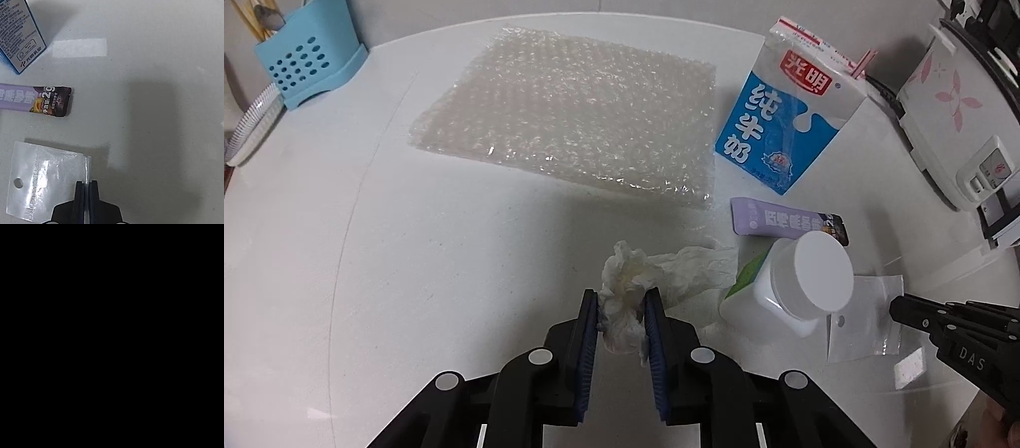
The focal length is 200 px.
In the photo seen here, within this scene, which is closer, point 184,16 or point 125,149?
point 125,149

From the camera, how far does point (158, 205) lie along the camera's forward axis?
134 mm

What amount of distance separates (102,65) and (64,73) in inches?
1.36

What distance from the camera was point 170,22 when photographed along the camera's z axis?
0.20 metres

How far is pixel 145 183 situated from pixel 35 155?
0.09 meters

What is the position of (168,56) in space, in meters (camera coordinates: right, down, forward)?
(0.054, -0.054, 0.183)

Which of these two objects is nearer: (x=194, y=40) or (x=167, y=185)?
(x=167, y=185)

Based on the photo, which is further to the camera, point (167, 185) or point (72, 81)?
point (72, 81)

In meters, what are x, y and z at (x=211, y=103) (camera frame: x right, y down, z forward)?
(0.089, -0.010, 0.166)

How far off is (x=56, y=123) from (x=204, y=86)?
135 mm

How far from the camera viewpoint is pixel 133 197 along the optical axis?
136 mm

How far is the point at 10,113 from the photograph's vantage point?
159 mm

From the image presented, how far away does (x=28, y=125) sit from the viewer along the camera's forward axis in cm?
15.5

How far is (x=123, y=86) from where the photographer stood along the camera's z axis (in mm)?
170

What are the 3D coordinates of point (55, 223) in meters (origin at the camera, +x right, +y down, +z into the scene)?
(-0.023, 0.046, 0.072)

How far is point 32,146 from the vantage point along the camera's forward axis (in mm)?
144

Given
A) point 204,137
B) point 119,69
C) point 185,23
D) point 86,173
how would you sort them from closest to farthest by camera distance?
point 86,173 → point 204,137 → point 119,69 → point 185,23

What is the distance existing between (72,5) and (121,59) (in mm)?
99

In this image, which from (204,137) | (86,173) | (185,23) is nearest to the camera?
(86,173)

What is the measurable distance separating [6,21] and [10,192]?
0.437ft

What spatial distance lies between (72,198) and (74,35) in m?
0.15

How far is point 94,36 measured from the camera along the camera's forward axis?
0.628 ft

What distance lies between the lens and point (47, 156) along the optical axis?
0.461 feet
